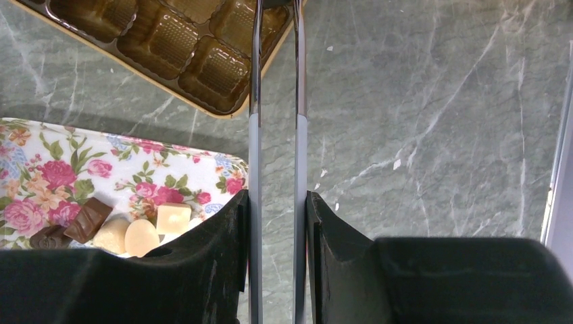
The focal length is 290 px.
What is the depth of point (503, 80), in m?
0.301
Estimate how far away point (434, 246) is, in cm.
3.5
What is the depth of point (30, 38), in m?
0.225
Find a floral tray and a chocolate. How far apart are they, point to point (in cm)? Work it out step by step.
Floral tray: pixel (66, 165), depth ≈ 24.8 cm
Chocolate: pixel (96, 210), depth ≈ 24.8 cm
Gap across the image ≈ 4.7 cm
Depth gap = 24.8 − 24.8 = 0.0 cm
Distance = √(gap across the image² + depth gap²) = √(4.7² + 0.0²) = 4.7 cm
